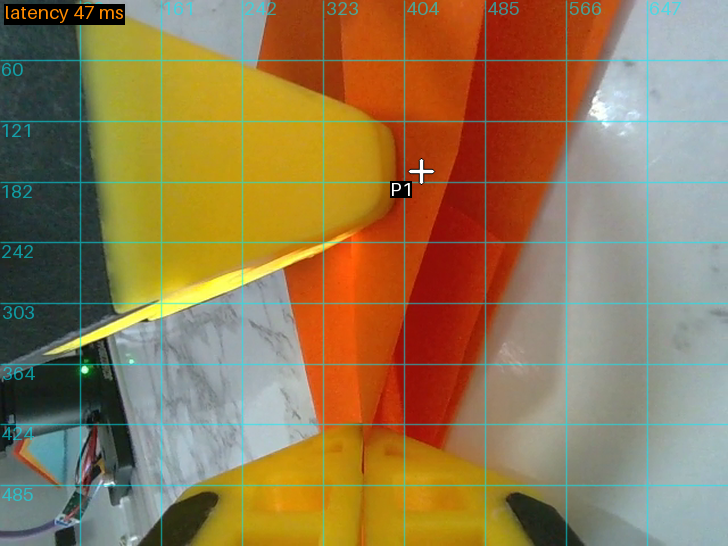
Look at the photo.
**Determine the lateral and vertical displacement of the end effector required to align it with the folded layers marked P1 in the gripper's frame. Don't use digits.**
right: eight millimetres, up: fifty-seven millimetres

